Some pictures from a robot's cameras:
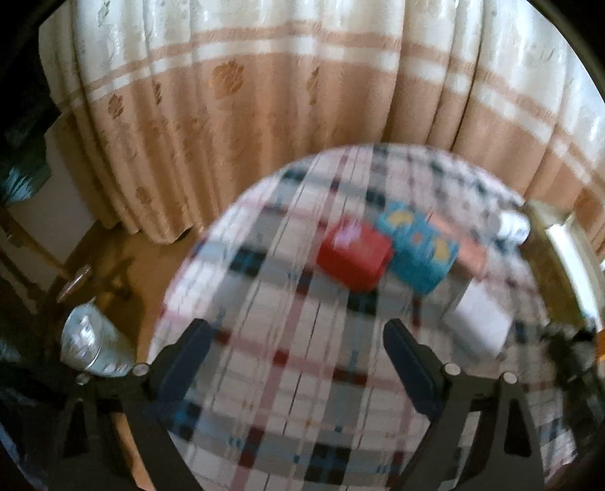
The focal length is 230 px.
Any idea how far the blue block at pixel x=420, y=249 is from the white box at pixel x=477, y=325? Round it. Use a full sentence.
The blue block at pixel x=420, y=249 and the white box at pixel x=477, y=325 are 7cm apart.
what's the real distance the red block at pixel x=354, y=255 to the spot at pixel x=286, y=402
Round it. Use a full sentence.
The direct distance between the red block at pixel x=354, y=255 and the spot at pixel x=286, y=402 works out to 9cm.
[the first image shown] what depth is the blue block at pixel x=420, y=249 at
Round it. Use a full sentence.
Relative to the camera, the blue block at pixel x=420, y=249 sits at a depth of 14cm.
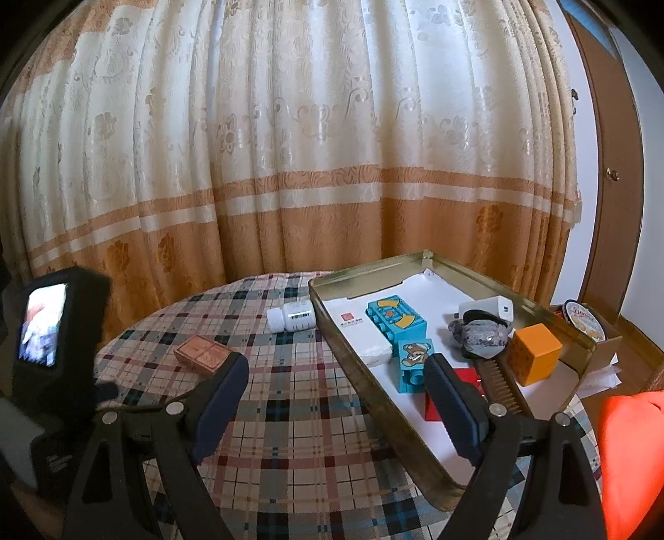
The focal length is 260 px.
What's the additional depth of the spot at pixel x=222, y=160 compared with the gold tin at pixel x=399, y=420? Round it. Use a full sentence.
The extra depth of the spot at pixel x=222, y=160 over the gold tin at pixel x=399, y=420 is 28cm.
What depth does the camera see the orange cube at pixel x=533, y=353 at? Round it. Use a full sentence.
From the lens, the orange cube at pixel x=533, y=353 is about 16cm away.
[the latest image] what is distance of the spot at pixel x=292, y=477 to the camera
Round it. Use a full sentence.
Measured from the camera, the spot at pixel x=292, y=477 is 14cm away.
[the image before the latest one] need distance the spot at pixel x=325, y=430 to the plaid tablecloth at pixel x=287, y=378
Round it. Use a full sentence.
distance from the spot at pixel x=325, y=430 to the plaid tablecloth at pixel x=287, y=378 is roughly 4cm
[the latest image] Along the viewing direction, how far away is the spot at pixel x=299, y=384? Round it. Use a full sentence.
The distance between the lens and the spot at pixel x=299, y=384 is 23cm.
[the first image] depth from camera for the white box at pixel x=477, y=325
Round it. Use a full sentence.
The white box at pixel x=477, y=325 sits 11cm from the camera.
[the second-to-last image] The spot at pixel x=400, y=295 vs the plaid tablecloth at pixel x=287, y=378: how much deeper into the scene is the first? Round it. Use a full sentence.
Measured from the camera, the spot at pixel x=400, y=295 sits behind the plaid tablecloth at pixel x=287, y=378 by 4cm.
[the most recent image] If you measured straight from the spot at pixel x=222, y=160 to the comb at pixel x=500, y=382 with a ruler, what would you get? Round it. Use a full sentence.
The spot at pixel x=222, y=160 and the comb at pixel x=500, y=382 sit about 54cm from each other.
